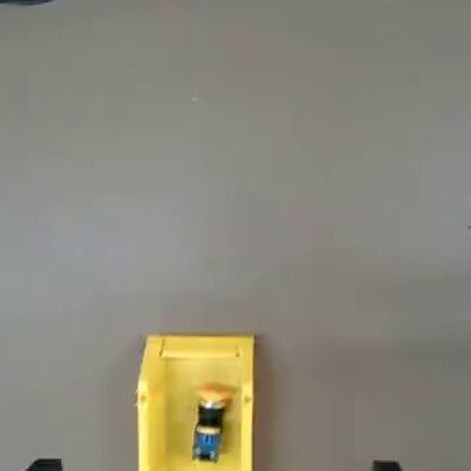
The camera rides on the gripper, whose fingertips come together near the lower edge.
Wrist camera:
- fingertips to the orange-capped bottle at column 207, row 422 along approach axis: 39.6 centimeters
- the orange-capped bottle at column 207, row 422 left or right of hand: left
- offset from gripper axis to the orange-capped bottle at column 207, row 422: 4.3 centimeters left, then 13.3 centimeters down
